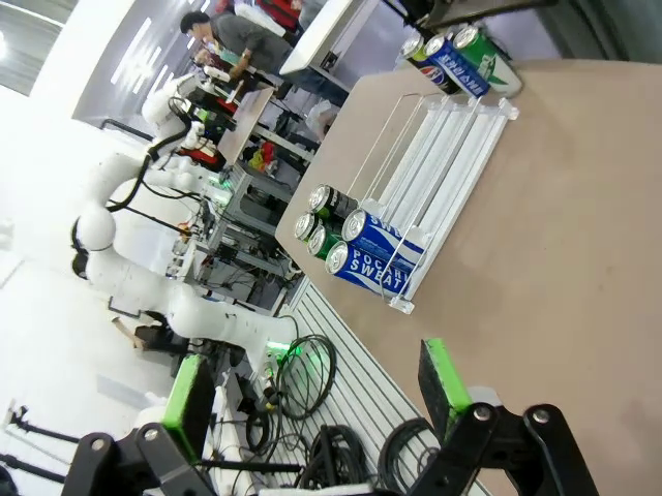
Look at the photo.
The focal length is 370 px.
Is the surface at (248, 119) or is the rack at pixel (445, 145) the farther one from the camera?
The surface at (248, 119).
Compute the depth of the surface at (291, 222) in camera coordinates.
I'd estimate 112.3 cm.
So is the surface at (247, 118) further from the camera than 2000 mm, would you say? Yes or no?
yes
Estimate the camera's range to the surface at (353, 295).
About 72.7 cm from the camera.
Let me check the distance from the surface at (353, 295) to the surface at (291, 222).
46.3 cm or so.
